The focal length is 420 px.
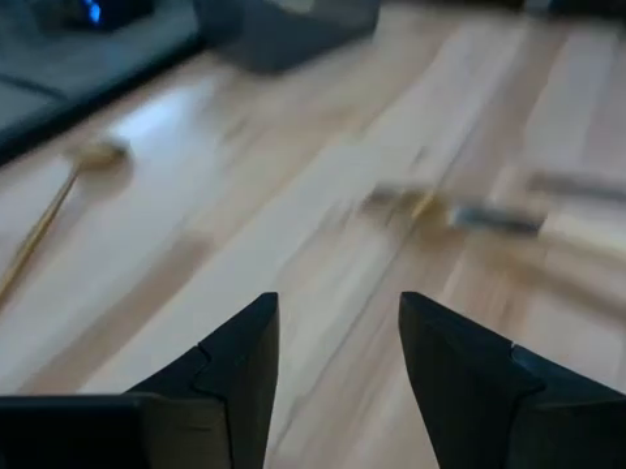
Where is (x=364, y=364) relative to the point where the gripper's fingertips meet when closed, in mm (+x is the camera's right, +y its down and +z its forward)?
(18, 44, 99)

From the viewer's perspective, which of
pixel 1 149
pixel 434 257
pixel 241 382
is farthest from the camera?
pixel 1 149

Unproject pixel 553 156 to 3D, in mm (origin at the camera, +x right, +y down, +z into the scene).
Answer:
(179, -58, 319)

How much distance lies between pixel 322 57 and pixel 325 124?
0.137 m

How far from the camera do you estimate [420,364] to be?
0.092m

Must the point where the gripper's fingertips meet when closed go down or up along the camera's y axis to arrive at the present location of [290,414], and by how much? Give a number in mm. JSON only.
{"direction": "down", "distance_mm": 63}

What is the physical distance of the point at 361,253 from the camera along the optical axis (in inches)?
10.27

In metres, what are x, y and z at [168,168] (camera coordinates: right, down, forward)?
(-0.115, -0.053, 0.335)

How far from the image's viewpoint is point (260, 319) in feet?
0.285

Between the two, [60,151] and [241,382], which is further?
[60,151]

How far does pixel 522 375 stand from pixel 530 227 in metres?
0.231

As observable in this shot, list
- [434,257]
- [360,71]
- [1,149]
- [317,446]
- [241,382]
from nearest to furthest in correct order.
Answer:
[241,382], [317,446], [434,257], [1,149], [360,71]

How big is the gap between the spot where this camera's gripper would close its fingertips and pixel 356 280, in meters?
0.138

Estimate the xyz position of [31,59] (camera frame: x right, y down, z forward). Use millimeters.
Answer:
(-1817, -1134, 2663)

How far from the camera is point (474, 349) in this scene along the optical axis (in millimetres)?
74

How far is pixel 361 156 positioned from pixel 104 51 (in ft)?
9.673

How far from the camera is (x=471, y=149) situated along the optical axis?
1.087ft

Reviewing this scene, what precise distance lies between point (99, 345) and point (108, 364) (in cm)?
1.4

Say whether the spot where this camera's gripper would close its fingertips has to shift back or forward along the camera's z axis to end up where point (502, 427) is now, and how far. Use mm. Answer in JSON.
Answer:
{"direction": "back", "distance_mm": 47}

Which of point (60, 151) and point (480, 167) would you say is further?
point (60, 151)

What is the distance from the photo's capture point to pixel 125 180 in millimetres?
326

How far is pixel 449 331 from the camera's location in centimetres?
8.2

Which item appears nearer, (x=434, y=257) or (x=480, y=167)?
(x=434, y=257)

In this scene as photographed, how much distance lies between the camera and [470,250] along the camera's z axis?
0.844 feet

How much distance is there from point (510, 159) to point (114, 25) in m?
3.346

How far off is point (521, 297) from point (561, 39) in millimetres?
371

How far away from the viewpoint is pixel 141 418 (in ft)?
0.112
